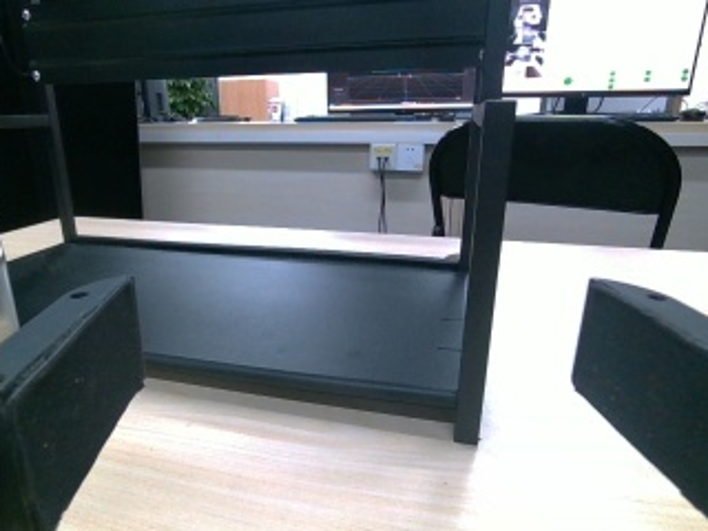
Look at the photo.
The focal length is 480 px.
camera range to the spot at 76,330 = 3 inches
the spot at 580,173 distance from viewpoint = 42 inches
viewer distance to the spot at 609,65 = 72 inches
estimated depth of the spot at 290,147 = 73 inches
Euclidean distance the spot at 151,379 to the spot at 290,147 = 65 inches
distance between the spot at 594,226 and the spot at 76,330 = 74 inches
